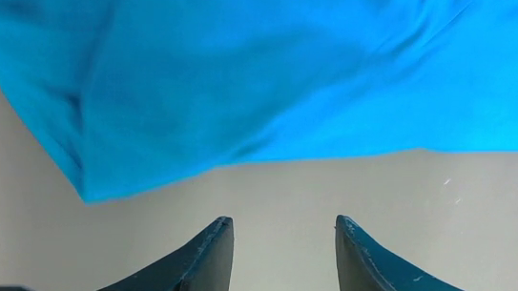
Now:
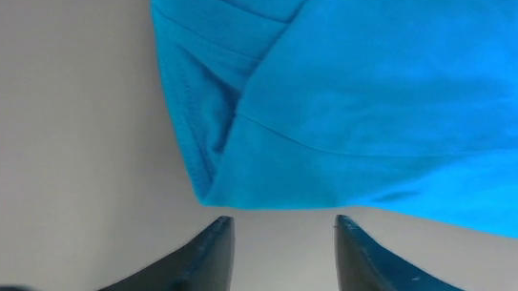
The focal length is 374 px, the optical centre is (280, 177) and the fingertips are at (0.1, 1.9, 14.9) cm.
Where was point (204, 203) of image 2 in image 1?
[87, 202]
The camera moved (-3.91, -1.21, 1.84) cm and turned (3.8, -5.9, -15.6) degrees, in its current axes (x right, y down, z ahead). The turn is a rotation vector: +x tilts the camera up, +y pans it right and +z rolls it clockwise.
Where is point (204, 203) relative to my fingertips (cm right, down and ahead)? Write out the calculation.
In image 1: (87, 202)
Lens distortion: small
Corrected for the turn = (87, 202) rotated by (-3.8, 5.9, 15.6) degrees = (130, 179)
Shift in x = 130 − 204 = -74 px
Pixels from centre = 130 − 280 = -150 px
Depth = (focal length × move right − pixels from centre × move ahead) / shift = (374 × (-3.91) − (-150) × 1.84) / (-74) = (-1462.34 − (-276)) / (-74) = -1186.34 / (-74) = 16.0 cm
Right of the camera = (x − centre x) × depth / focal length = (204 − 280) × 16.0 / 374 = -3.3 cm
Down from the camera = (y − centre y) × depth / focal length = (203 − 177) × 16.0 / 374 = 1.1 cm
Offset = (right, down, depth) − fingertips = (-3.3, 1.1, 16.0) − (0.1, 1.9, 14.9) = (-3.4, -0.8, 1.1) cm
Is that point where the fingertips would close? maybe
